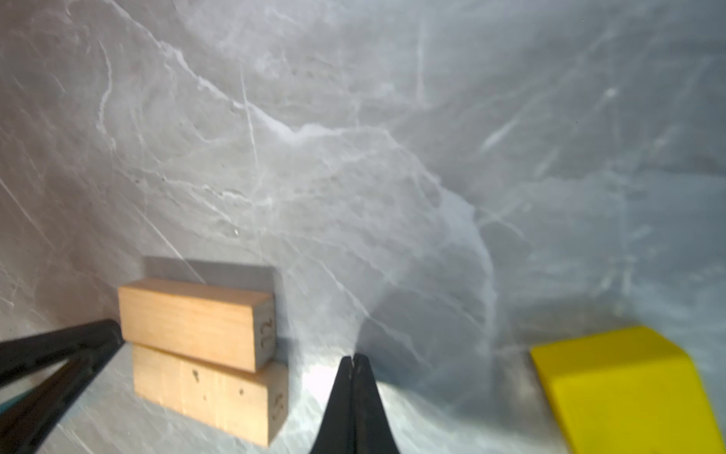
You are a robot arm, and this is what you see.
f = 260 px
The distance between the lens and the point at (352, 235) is 10 cm.
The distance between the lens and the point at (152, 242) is 13 cm.
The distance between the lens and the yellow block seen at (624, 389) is 7 cm.
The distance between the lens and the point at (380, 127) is 9 cm.
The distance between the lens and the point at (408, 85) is 9 cm.
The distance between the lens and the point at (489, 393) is 9 cm.
